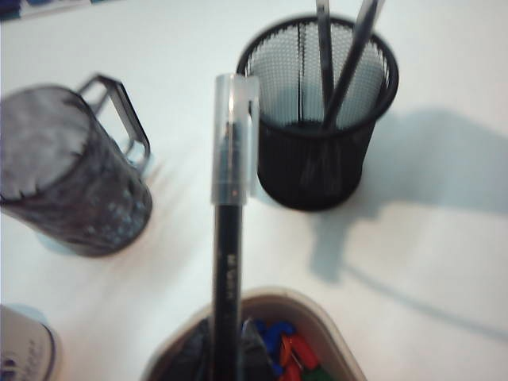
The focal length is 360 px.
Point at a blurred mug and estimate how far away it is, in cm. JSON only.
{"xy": [67, 175], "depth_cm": 18.8}
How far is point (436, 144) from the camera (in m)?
0.288
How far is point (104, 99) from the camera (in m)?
0.227
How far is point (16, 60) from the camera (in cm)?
37.4
